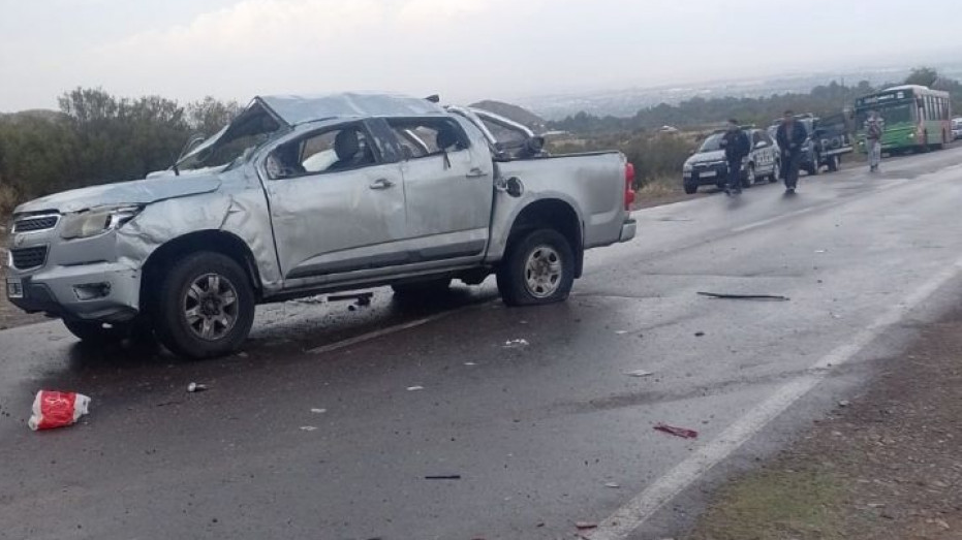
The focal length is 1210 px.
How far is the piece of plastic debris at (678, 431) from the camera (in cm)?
666.0
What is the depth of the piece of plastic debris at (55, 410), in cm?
746.1
